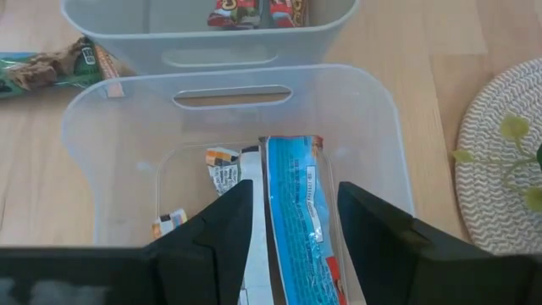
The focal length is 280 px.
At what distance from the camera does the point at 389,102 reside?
200 mm

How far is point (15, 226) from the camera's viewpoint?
0.172 meters

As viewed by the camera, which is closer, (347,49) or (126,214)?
(126,214)

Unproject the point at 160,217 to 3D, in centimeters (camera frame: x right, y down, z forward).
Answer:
(-6.5, 3.8, 16.0)

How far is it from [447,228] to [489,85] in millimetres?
110

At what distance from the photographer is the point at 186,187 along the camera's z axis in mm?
182

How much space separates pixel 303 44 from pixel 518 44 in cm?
19.9

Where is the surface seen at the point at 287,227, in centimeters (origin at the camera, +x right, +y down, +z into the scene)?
(0.9, 4.3, 15.8)

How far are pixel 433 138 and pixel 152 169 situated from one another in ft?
0.643

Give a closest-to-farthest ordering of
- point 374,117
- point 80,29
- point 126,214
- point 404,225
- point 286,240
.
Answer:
point 404,225
point 80,29
point 286,240
point 126,214
point 374,117

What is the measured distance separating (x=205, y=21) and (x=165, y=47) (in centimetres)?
9.9

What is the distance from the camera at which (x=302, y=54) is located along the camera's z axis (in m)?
0.144

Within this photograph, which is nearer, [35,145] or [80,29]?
[80,29]

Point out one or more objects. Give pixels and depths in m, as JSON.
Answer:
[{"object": "blue bar", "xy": [295, 246], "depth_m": 0.156}, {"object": "greenish bar", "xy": [51, 69], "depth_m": 0.175}]

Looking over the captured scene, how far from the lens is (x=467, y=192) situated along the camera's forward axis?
180 mm

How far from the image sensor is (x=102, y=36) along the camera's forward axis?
0.119 meters

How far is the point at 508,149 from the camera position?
182 mm

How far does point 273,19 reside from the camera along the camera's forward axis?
181mm
